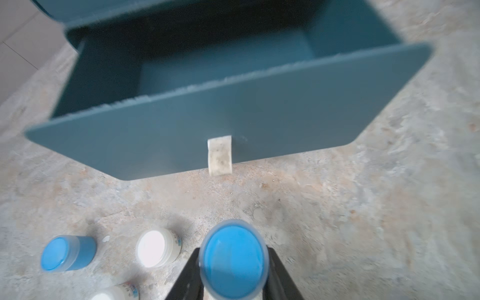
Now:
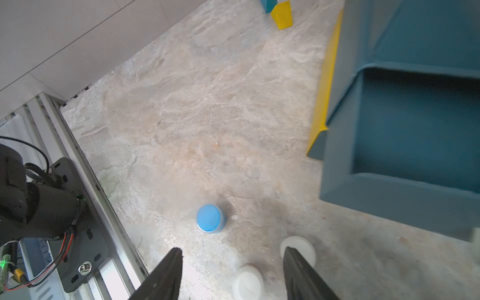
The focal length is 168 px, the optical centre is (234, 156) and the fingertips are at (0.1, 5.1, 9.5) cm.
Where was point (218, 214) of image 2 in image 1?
[66, 244]
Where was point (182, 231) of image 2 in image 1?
[48, 283]
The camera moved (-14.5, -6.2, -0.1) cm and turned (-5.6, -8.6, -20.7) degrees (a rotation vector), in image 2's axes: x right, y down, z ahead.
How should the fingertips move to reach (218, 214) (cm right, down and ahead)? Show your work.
In image 1: (66, 244)
Lens distortion: small
With the camera's turn undone = (66, 244) rotated by (5.6, 8.6, 20.7) degrees = (100, 165)
Disparity in x = 100 − 218 = -118 px
Pixels from centre = 100 − 234 = -134 px
Depth = (focal length × move right − pixels from centre × move ahead) ÷ disparity = (168 × (-14.5) − (-134) × (-0.1)) ÷ (-118) = (-2436 − 13.4) ÷ (-118) = -2449.4 ÷ (-118) = 20.8 cm
Right of the camera ≈ -1.9 cm
Down from the camera ≈ 6.8 cm
Offset = (right, down, depth) − fingertips = (-1.9, 6.8, 20.8) − (0.1, 5.1, 9.5) = (-2.0, 1.7, 11.3) cm
Between the fingers? no
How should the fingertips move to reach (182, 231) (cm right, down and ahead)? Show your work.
In image 1: (48, 283)
Lens distortion: small
With the camera's turn undone = (48, 283) rotated by (5.6, 8.6, 20.7) degrees = (80, 189)
Disparity in x = 80 − 182 = -102 px
Pixels from centre = 80 − 234 = -154 px
Depth = (focal length × move right − pixels from centre × move ahead) ÷ disparity = (168 × (-14.5) − (-154) × (-0.1)) ÷ (-102) = (-2436 − 15.4) ÷ (-102) = -2451.4 ÷ (-102) = 24.0 cm
Right of the camera ≈ -7.4 cm
Down from the camera ≈ 10.0 cm
Offset = (right, down, depth) − fingertips = (-7.4, 10.0, 24.0) − (0.1, 5.1, 9.5) = (-7.5, 4.9, 14.5) cm
Between the fingers? no
